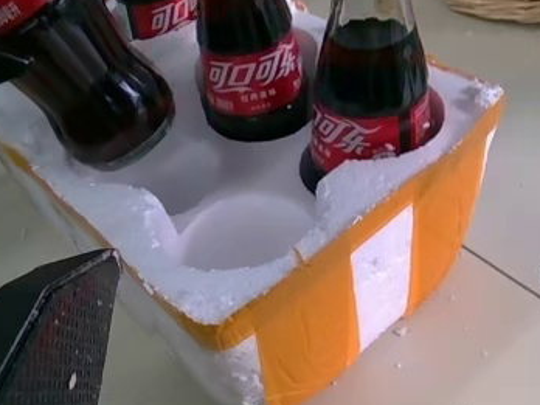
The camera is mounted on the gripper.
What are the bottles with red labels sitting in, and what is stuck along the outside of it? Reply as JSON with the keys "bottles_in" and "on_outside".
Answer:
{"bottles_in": "white foam box", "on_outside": "orange tape"}
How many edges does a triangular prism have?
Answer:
A triangular prism has nine edges.
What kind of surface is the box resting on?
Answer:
A pale tiled floor
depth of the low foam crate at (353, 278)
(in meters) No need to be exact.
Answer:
0.24 m
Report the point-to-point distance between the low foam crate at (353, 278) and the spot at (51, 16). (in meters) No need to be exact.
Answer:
0.15 m
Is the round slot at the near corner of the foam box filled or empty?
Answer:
The round slot at the near corner is empty.
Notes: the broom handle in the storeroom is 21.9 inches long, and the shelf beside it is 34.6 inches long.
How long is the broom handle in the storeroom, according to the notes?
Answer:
The broom handle is 21.9 inches long.
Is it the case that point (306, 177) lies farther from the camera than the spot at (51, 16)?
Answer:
yes
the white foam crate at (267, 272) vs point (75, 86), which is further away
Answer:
point (75, 86)
